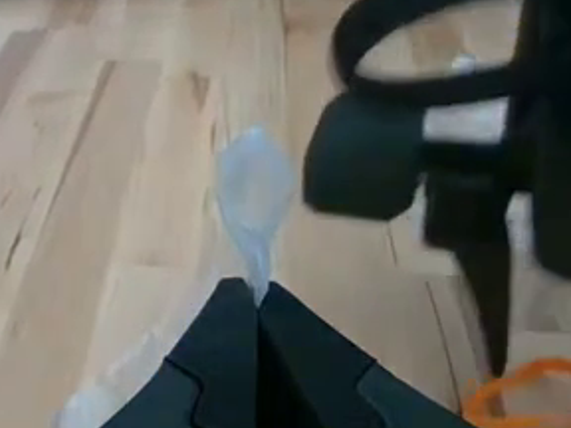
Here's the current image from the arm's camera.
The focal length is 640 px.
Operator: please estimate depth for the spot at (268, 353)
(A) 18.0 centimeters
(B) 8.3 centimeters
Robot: B
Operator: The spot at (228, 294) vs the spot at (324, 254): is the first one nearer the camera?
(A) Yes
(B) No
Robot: A
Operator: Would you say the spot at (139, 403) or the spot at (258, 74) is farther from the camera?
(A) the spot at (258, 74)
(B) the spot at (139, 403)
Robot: A
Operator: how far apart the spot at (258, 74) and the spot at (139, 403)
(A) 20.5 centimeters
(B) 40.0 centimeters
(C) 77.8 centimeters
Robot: B
